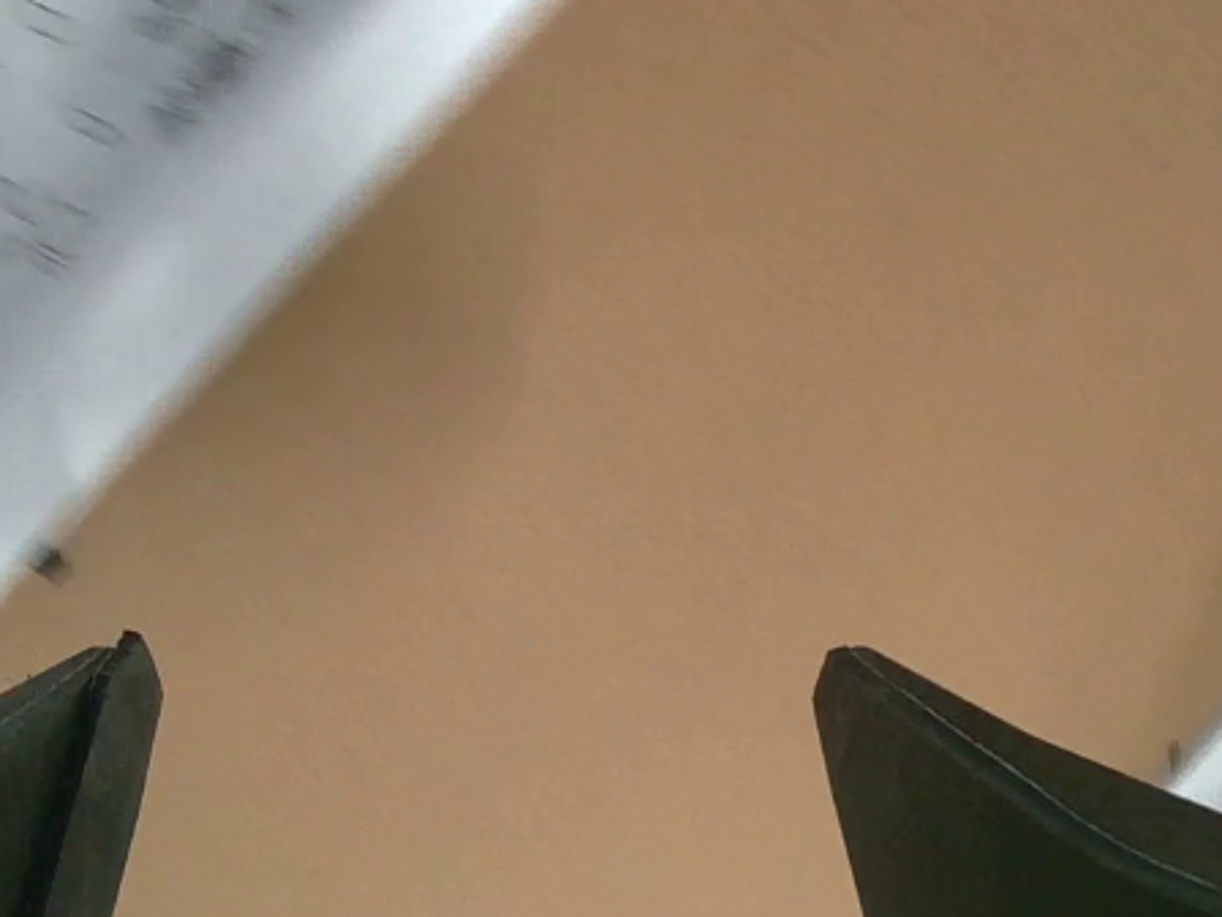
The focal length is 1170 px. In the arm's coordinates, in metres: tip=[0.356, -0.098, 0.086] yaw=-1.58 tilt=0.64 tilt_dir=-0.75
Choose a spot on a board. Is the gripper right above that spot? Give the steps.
Board: pixel (866, 311)
Spot straight below the gripper: (321, 486)
Error right in the image ≈ 0.115 m
Error up in the image ≈ 0.020 m
Image right, in the arm's axes = (cos(yaw), sin(yaw)) = (cos(-1.58), sin(-1.58)) = (-0.009, -1.000)
Image up, in the arm's axes = (-sin(yaw), cos(yaw)) = (1.000, -0.009)
Move = error right · image right + error up · image up = 0.115 · (-0.009, -1.000) + 0.020 · (1.000, -0.009) = (0.019, -0.115) m
Target = tip + move = (0.356, -0.098) + (0.019, -0.115) = (0.375, -0.213) m
Length of the move = √(0.019² + (-0.115)²) = 0.117 m
Lined up (within 0.02 m)? 0.117 ≥ 0.02, so no
